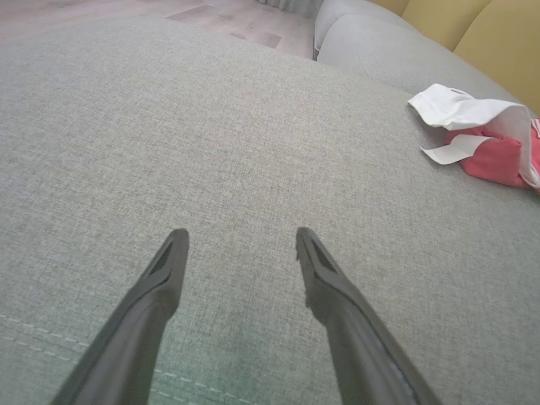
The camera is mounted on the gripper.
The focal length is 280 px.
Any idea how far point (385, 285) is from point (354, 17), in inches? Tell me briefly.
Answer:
Approximately 57.4 inches.
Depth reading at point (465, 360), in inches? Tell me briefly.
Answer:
Its depth is about 5.6 inches.
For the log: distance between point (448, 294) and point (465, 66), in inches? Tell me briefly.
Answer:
About 42.2 inches apart.
